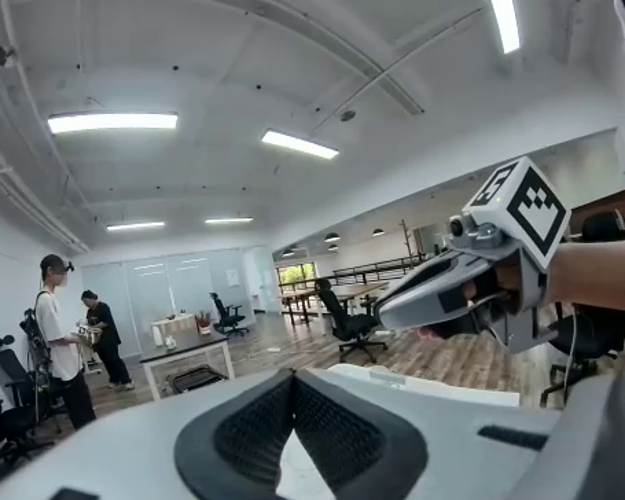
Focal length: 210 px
farther target (pixel <209, 192>, pixel <260, 289>): pixel <260, 289>
pixel <202, 188> depth value: 4.46 m
pixel <403, 300>/pixel <254, 254> closer to camera: pixel <403, 300>
pixel <150, 100> camera distance: 1.85 m
3D dist pixel <150, 100> to pixel <260, 289>: 5.04 m
pixel <208, 118> distance from viewpoint: 2.55 m
